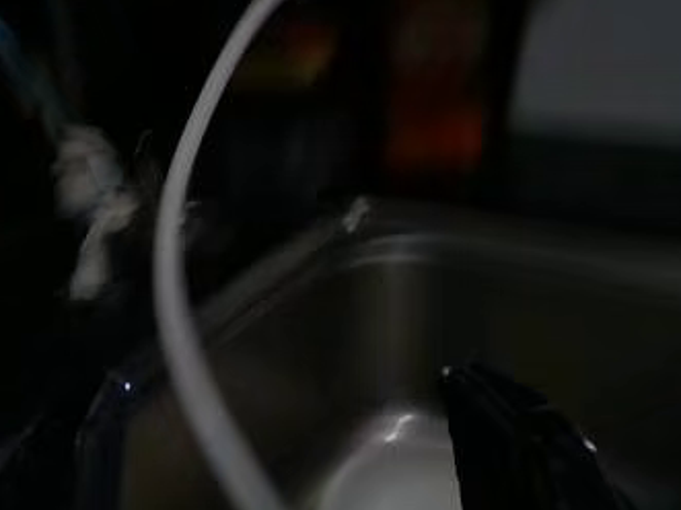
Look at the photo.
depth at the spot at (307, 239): 67.5 centimetres
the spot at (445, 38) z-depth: 72.0 centimetres
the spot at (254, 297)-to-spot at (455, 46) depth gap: 11.5 centimetres
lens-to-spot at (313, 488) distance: 67.3 centimetres
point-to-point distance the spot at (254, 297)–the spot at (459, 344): 19.5 centimetres
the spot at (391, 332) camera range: 70.6 centimetres
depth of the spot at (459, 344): 70.8 centimetres
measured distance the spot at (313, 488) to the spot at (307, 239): 20.3 centimetres
